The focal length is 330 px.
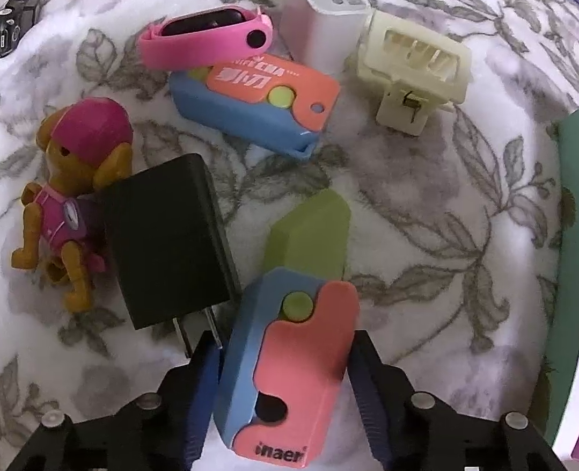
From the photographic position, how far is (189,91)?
0.12 metres

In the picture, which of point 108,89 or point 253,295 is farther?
point 108,89

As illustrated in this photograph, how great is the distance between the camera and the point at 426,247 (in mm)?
134

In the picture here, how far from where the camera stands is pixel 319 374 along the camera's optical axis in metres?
0.10

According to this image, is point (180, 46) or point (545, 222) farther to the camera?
point (545, 222)

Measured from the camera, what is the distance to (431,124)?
0.15 metres

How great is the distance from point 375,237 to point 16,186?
0.586 ft

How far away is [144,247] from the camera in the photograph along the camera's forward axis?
0.329 ft

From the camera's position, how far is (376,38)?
123mm

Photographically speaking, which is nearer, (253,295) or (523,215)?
(253,295)

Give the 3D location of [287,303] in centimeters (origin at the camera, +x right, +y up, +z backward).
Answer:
(-0.1, -2.2, -10.7)

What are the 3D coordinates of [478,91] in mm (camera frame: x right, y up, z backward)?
(107, 83, -153)

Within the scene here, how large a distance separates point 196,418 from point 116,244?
62mm

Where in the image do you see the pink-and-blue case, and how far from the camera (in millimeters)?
(286, 371), 102 millimeters

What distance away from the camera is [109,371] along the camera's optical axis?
115 mm

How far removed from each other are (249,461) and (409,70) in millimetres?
178

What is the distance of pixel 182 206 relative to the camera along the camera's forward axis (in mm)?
102

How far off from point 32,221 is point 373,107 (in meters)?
0.16
